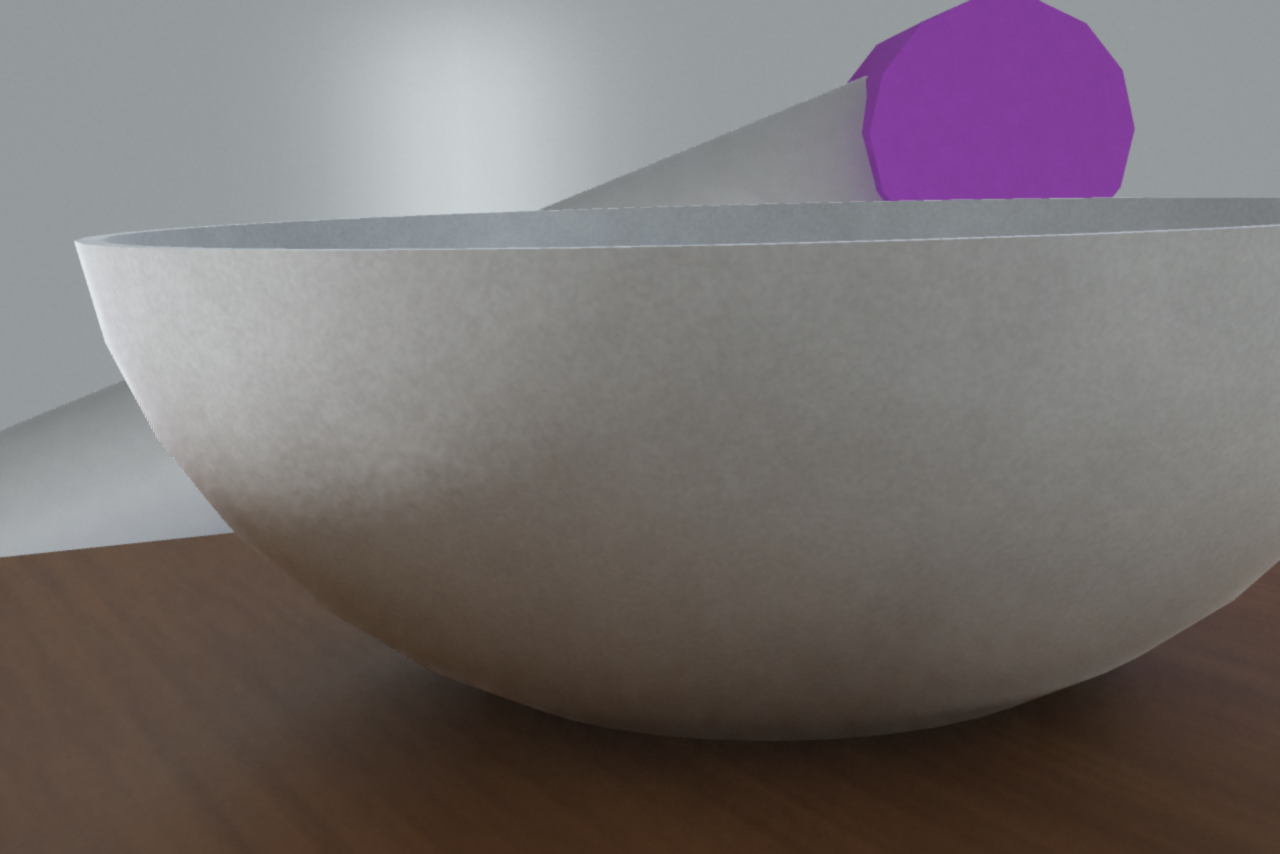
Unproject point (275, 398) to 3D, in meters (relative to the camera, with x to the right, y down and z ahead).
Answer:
(-0.038, -0.003, 0.198)

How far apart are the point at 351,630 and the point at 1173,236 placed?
15.6 centimetres

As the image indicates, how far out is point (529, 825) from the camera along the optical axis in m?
0.203

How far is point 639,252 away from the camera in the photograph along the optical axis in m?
0.174

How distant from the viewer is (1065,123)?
739mm

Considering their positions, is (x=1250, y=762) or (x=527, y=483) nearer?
(x=527, y=483)

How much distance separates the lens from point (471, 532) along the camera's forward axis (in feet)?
0.640

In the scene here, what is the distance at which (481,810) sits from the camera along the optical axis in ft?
0.684

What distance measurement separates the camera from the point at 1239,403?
0.190 m

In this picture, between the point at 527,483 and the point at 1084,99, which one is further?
the point at 1084,99

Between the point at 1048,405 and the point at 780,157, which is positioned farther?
the point at 780,157

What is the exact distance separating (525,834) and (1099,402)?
0.244 feet

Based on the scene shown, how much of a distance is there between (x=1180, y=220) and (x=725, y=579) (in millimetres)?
153

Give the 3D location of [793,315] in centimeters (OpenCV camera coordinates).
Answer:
(1.4, -1.0, 17.4)

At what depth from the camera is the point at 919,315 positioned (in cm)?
17.4

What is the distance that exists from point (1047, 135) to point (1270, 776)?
0.555 metres

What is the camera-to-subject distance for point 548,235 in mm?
342

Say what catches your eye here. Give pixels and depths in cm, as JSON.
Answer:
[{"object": "bowl", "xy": [732, 441], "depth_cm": 18.0}]
